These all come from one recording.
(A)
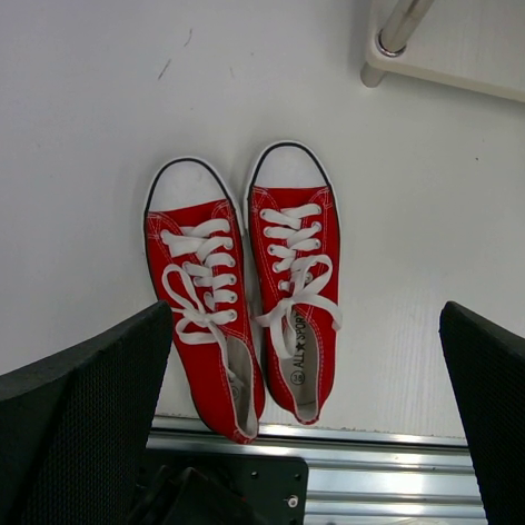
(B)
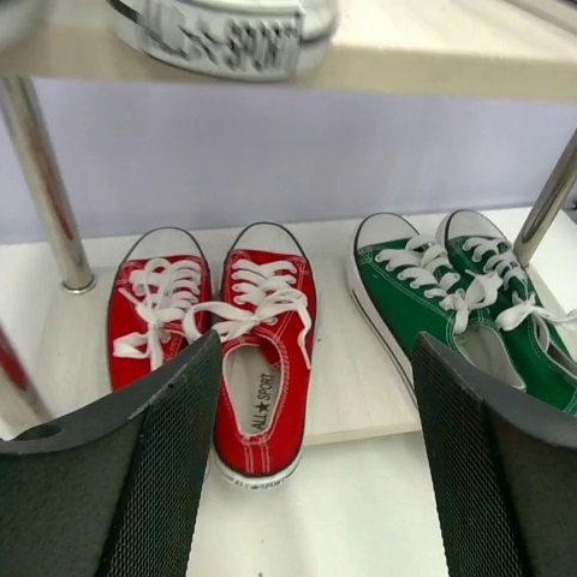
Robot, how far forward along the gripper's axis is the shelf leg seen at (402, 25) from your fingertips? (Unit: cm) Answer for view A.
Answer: about 29 cm
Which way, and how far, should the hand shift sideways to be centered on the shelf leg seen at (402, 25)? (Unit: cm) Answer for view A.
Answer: 8 cm to the right
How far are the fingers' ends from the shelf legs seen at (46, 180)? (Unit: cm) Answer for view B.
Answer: about 31 cm
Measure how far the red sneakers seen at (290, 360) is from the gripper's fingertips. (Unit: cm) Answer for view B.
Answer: about 19 cm
